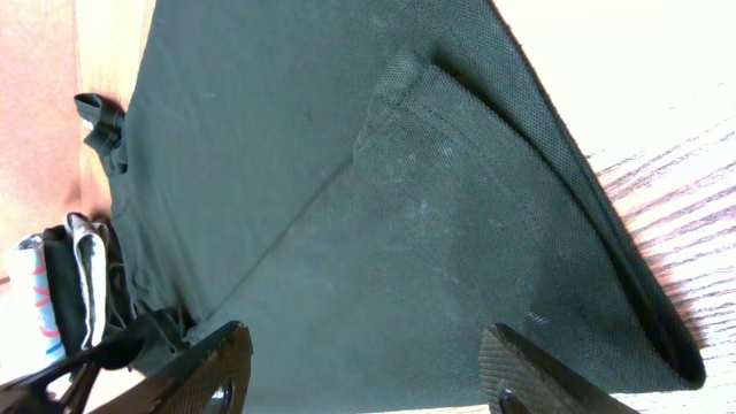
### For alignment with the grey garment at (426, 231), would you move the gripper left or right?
Right.

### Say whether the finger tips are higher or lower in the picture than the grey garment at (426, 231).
Lower.

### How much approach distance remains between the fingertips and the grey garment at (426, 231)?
75 millimeters.

